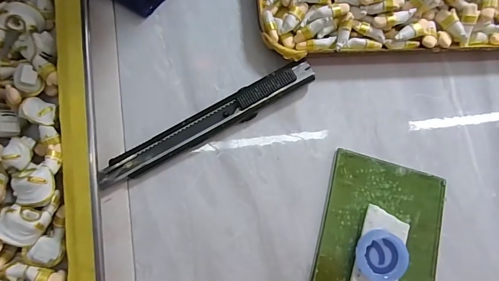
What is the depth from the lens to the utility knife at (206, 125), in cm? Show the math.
Opposite edges: (99, 184), (312, 68)
Physical span parallel to the image plane ≈ 13.6 cm
Apparent span = √((312 - 99)² + (184 - 68)²) = 243 px
Focal length ≈ 320 px
Depth = focal length · physical span / apparent span = 320 · 13.6 / 243 = 17.9 cm
